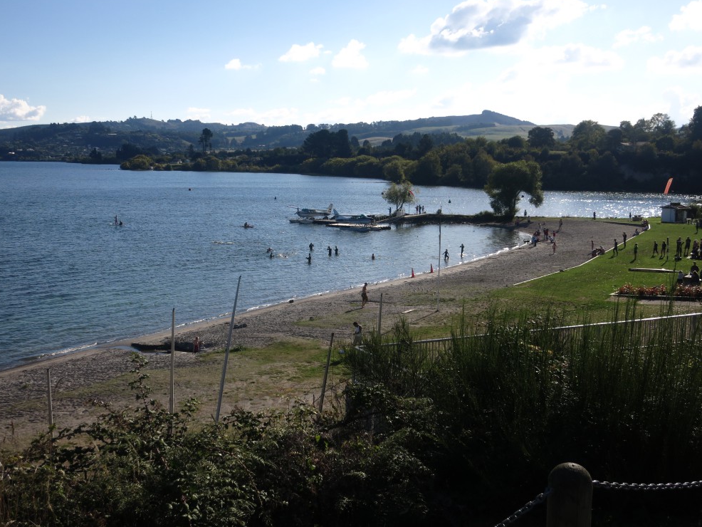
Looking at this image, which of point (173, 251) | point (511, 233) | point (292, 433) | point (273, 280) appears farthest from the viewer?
point (511, 233)

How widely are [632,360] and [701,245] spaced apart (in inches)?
1432

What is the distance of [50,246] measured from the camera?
2447 inches

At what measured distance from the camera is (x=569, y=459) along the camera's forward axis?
25.2ft

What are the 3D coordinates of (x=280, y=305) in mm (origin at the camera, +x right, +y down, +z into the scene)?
(-4163, 2515, 37100)

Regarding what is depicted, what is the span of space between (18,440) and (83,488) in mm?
9895

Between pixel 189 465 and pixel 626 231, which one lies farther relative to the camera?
pixel 626 231

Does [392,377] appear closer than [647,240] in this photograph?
Yes

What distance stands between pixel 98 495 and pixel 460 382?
4917mm

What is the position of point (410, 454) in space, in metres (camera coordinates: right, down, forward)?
(0.80, 2.56, 8.38)

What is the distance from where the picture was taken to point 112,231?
7725 centimetres

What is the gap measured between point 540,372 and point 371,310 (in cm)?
2480

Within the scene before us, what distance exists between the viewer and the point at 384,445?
8.34 m

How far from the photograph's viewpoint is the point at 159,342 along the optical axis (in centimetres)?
2830

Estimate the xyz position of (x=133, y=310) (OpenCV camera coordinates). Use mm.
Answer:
(-12669, 2718, 36373)

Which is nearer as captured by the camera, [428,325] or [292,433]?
[292,433]

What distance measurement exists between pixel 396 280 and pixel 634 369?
38.6 metres

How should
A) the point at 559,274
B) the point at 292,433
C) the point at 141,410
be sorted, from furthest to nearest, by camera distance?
the point at 559,274 > the point at 141,410 > the point at 292,433

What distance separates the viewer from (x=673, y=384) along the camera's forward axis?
750 cm

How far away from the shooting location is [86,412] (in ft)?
59.1

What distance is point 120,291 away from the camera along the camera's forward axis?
1638 inches

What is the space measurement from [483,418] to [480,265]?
144 ft

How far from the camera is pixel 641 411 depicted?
7.59 metres
